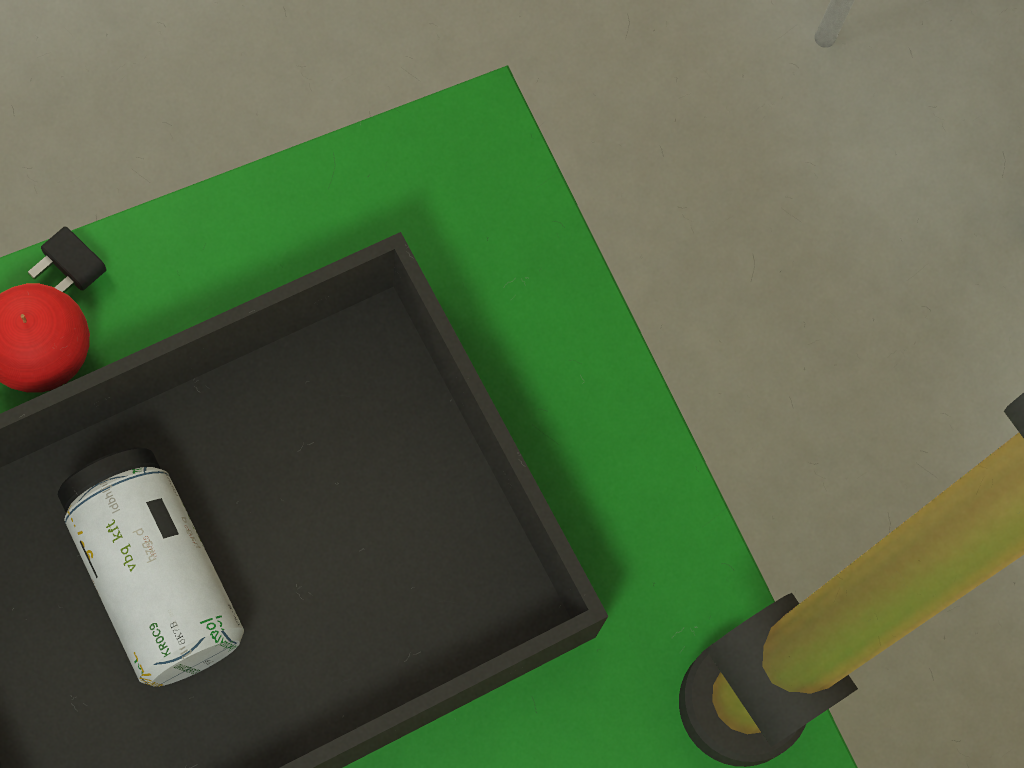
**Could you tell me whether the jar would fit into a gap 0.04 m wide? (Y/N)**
N.

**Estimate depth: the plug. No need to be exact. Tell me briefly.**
Maybe 1.4 m.

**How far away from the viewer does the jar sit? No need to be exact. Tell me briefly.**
Looks like 1.2 m.

